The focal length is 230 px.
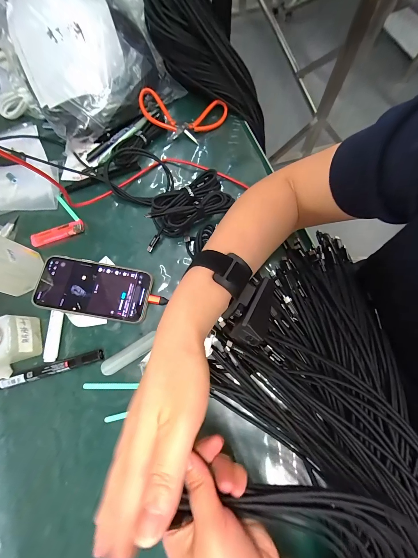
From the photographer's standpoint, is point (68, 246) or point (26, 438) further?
point (68, 246)

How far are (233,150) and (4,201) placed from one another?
0.382 metres

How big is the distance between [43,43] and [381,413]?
65.9 centimetres

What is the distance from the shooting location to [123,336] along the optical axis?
1.039 feet

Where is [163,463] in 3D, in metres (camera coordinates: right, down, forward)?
(-0.025, 0.102, 0.129)

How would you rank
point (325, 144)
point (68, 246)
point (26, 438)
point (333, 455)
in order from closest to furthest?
point (333, 455)
point (26, 438)
point (68, 246)
point (325, 144)

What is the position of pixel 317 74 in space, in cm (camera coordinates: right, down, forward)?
(53.2, -100.1, 114.1)

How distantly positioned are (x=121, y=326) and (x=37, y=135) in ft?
1.257

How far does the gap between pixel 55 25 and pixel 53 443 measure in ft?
1.944

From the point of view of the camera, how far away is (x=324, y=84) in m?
1.236

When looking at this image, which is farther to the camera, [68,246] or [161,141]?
[161,141]

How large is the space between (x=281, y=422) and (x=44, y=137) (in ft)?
1.898

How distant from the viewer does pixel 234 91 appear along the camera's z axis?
383 mm

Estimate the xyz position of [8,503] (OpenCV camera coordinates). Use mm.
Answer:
(-235, 263, 273)

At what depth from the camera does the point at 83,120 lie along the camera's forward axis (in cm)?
36.8

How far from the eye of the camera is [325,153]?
25.5 cm

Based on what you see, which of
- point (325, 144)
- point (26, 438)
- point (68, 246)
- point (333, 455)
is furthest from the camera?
point (325, 144)

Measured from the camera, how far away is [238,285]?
20.7 centimetres

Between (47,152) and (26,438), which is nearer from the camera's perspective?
(26,438)

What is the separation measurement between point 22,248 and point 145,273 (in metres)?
0.171

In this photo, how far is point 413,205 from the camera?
0.189m

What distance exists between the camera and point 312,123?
1068mm

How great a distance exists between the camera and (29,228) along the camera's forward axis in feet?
1.239
